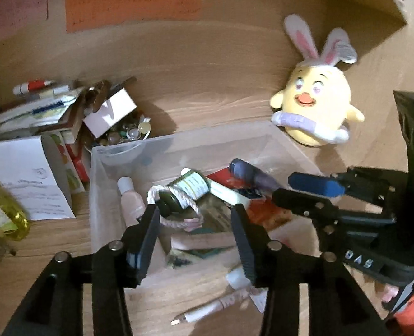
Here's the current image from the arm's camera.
depth margin the green bottle at x=187, y=189 over the white pen at x=208, y=311 (inches) ... 2.5
lens-to-point at x=95, y=169 distance (inches) ... 7.0
the point at x=224, y=48 depth (from camera) (inches) ... 11.6
the point at x=199, y=29 depth (inches) ... 10.0
